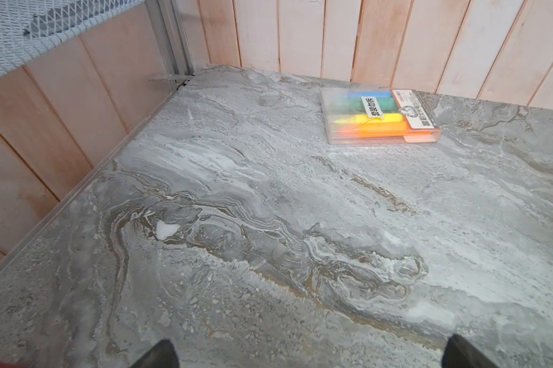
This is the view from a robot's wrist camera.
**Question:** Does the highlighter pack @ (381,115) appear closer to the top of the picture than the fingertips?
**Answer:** Yes.

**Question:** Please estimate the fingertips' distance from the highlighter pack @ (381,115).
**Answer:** The gap is 29.1 cm.

